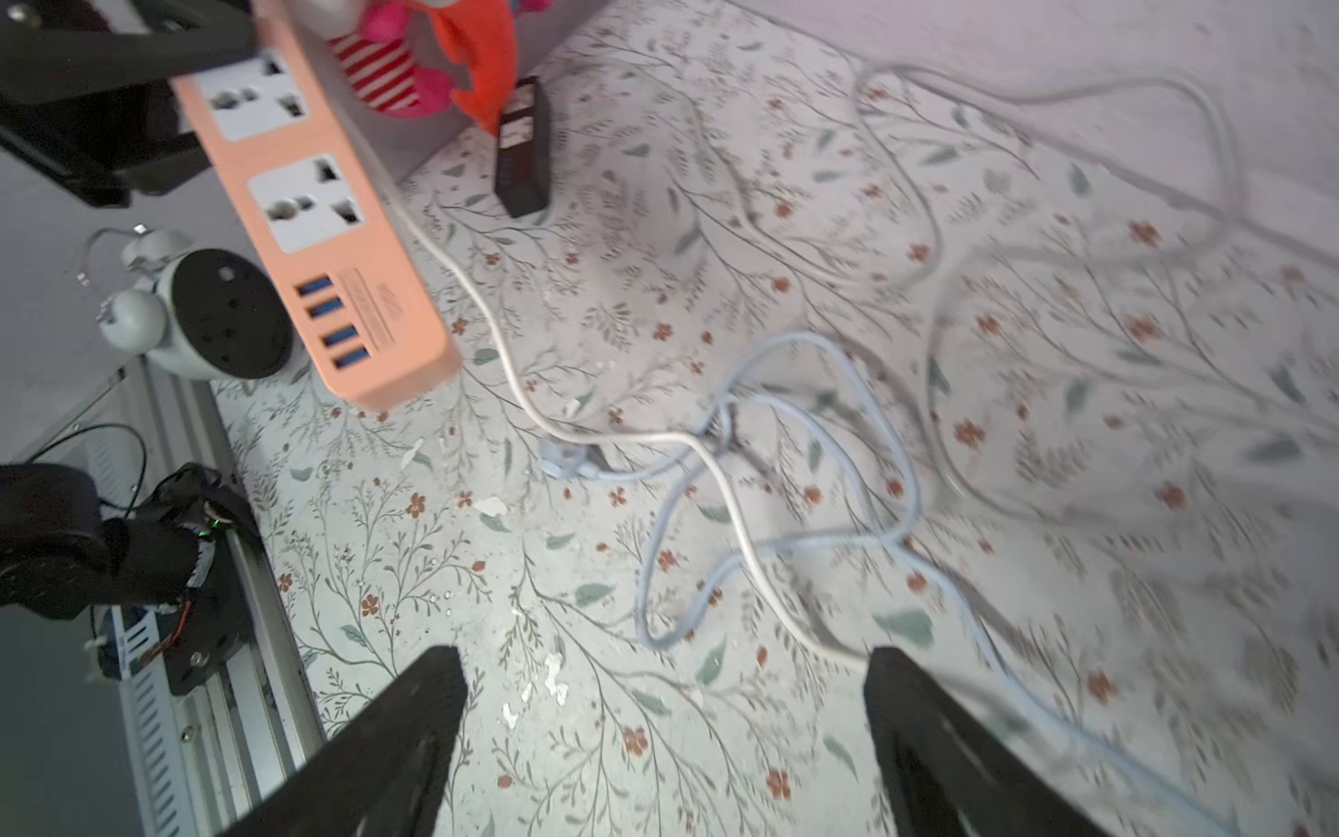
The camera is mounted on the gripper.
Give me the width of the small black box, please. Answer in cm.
5.5 centimetres
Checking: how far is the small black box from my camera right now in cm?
49.5 centimetres
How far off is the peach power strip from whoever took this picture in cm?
18.6 centimetres
